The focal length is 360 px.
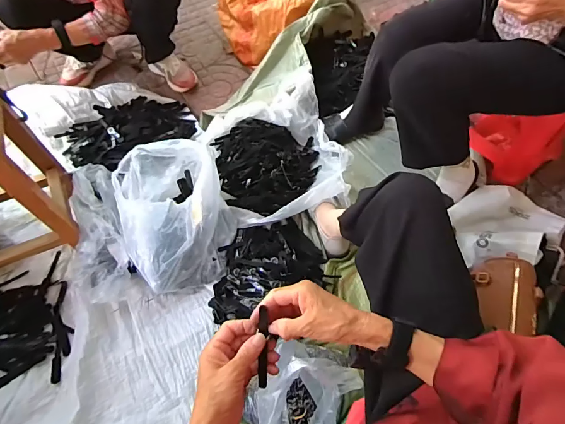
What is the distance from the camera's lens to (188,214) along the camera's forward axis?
2.768 ft

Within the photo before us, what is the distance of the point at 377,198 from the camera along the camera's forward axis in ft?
1.989

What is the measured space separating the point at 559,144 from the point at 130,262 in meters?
1.159

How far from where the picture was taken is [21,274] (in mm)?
888

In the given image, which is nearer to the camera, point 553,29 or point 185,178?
point 553,29

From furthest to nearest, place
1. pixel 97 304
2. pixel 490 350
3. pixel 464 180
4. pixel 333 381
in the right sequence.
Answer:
pixel 464 180 > pixel 97 304 > pixel 333 381 > pixel 490 350

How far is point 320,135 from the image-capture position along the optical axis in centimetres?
104.1

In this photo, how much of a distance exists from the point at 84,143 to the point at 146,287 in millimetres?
482

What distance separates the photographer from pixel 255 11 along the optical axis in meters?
1.178

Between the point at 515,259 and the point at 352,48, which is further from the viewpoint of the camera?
the point at 352,48

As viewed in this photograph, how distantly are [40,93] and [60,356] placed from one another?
2.615ft

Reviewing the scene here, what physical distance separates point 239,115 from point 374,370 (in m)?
0.734

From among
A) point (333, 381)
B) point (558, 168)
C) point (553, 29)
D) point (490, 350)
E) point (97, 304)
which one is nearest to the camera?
point (490, 350)

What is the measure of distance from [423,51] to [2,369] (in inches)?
41.22

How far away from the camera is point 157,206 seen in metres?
0.843

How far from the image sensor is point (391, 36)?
0.700 m

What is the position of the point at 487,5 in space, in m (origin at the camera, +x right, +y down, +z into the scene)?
(0.416, -0.417, 0.727)

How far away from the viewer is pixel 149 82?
3.977 ft

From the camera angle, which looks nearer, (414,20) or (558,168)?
(414,20)

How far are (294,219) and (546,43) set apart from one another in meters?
0.646

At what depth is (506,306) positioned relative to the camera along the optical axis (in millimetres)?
691

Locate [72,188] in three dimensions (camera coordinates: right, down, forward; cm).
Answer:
(-52.7, -5.8, 93.0)

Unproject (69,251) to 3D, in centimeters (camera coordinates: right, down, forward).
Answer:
(-52.4, 9.7, 91.1)
